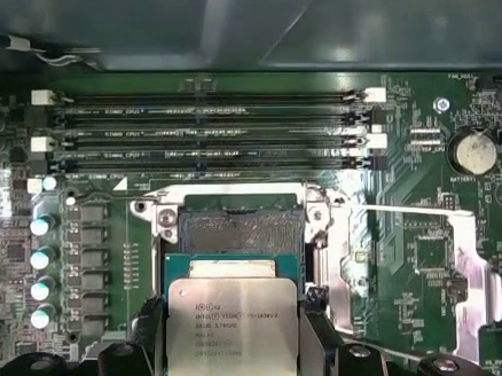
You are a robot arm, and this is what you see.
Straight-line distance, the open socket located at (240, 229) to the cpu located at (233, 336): 6.8 cm.
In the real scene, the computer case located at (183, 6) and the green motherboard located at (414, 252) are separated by 16.8 cm, point to point.
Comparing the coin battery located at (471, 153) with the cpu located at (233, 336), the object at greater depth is the coin battery.
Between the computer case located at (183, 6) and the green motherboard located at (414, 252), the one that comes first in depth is the computer case.
